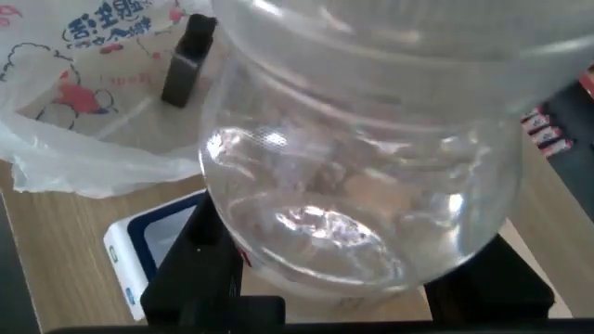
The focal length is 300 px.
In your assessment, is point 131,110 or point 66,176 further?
point 131,110

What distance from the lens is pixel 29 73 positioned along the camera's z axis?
33.4 cm

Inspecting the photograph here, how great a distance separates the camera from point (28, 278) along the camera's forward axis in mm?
281

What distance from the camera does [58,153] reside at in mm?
230

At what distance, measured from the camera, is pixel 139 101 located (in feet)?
1.356

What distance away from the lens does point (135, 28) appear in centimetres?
38.1

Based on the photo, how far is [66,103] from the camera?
0.365 m

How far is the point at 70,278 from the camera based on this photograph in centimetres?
29.6

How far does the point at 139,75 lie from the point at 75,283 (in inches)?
10.99

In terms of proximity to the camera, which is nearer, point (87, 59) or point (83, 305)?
point (83, 305)

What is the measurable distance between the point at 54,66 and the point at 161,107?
126 mm

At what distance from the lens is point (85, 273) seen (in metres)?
0.304

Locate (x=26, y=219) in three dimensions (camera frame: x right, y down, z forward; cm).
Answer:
(-27.3, 5.6, 29.9)

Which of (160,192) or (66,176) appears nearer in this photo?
(66,176)

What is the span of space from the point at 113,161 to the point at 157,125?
0.151 metres

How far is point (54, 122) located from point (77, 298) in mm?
203

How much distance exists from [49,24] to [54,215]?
0.200 metres

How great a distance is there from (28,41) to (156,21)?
13.9 cm

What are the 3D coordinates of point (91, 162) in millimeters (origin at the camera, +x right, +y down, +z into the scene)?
(-173, -1, 250)

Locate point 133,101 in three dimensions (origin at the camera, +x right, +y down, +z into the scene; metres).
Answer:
(-0.224, -0.086, 0.409)

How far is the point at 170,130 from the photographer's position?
414 millimetres
